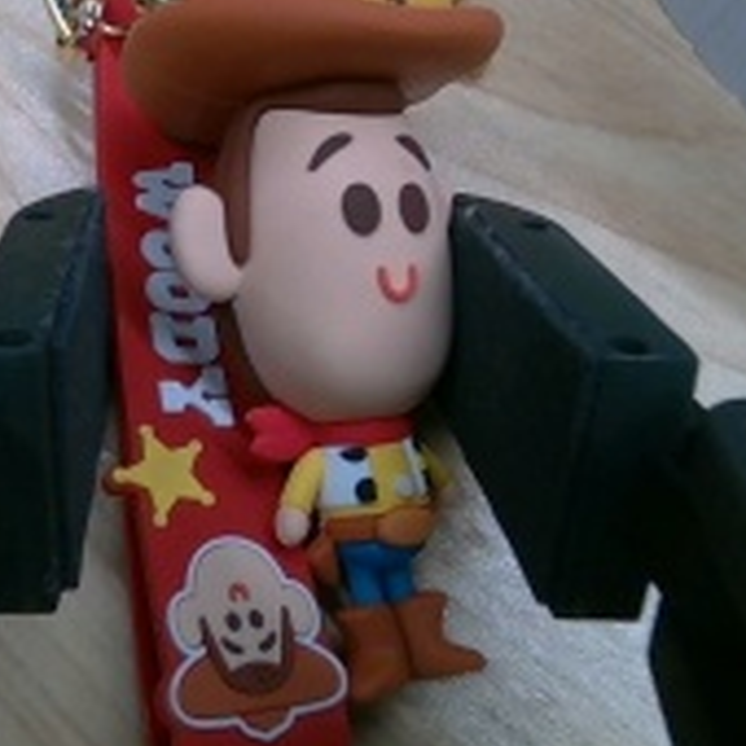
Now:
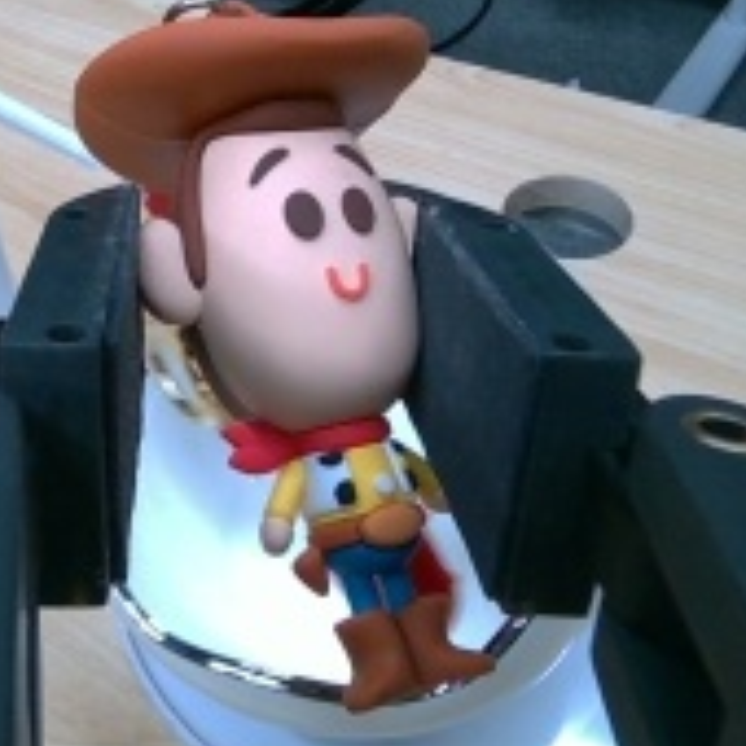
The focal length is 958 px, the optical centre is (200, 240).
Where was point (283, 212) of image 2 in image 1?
moved
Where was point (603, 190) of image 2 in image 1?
out of view
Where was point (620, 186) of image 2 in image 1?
out of view
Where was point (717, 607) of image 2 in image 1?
on the gripper
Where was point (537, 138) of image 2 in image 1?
out of view
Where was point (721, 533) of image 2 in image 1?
on the gripper
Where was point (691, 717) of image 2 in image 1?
on the gripper
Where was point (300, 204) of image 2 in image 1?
moved
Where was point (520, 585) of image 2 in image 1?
on the gripper
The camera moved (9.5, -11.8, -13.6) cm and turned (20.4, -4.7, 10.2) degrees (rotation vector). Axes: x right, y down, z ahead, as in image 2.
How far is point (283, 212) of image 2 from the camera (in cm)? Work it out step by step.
Same point in image 1: it moved, so can't triangulate
Depth ~ 9.6 cm
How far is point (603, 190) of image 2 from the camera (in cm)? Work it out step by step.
Same point in image 1: out of view, so can't triangulate
Depth ~ 39.1 cm
